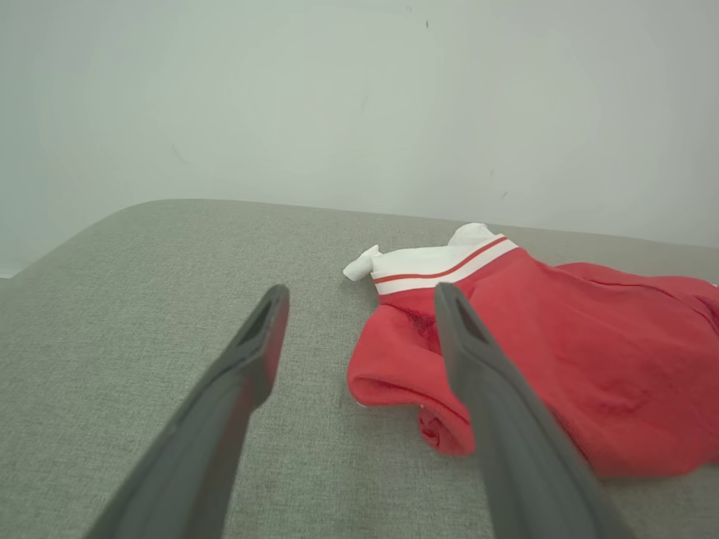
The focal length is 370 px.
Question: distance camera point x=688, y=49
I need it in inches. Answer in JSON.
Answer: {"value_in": 21.4}

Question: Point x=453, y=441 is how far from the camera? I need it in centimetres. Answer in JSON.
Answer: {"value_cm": 18.3}

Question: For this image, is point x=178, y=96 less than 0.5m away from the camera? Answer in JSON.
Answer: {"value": false}

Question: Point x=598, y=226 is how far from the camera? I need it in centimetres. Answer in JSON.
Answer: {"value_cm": 67.5}

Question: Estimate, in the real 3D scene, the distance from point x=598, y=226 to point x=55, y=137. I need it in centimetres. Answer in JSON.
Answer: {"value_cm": 100.6}

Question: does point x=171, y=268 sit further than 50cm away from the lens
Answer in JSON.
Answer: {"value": false}

